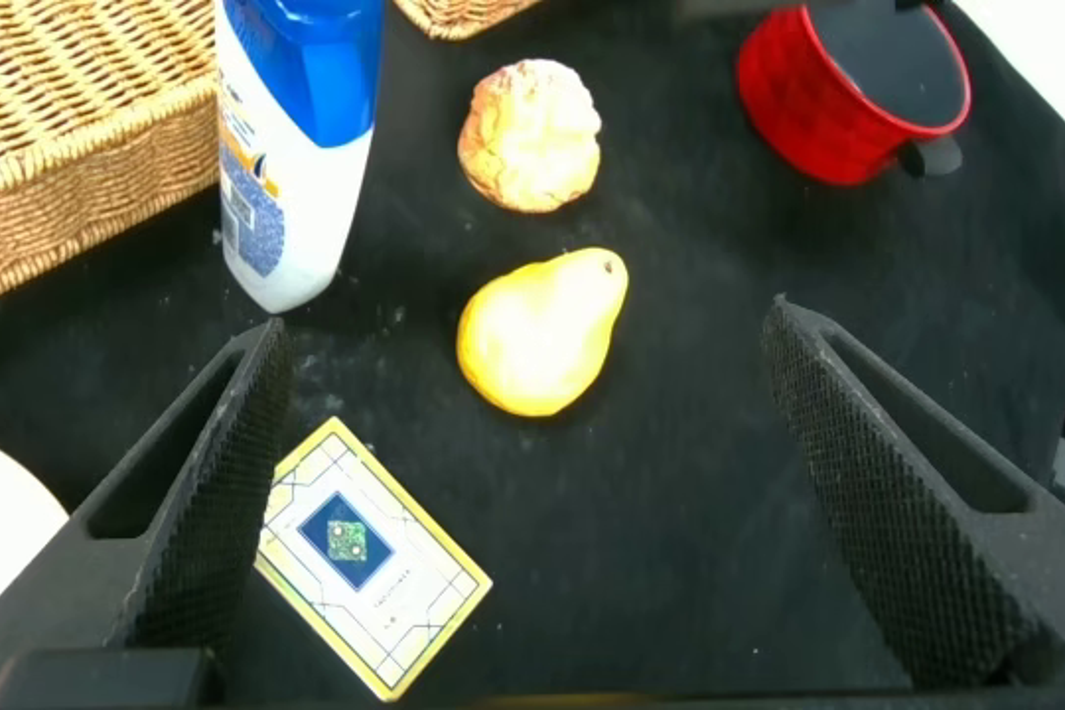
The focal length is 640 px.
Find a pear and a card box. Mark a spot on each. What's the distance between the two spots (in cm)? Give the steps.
Pear: at (537, 340), depth ≈ 27.2 cm
Card box: at (373, 555), depth ≈ 25.4 cm
Offset in the image plane ≈ 10.9 cm
Depth offset = 27.2 - 25.4 = 1.8 cm
Distance = √(offset in the image plane² + depth offset²) = √(10.9² + 1.8²) = 11.0 cm
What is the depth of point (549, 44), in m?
0.408
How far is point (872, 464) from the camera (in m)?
0.088
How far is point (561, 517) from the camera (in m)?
0.301
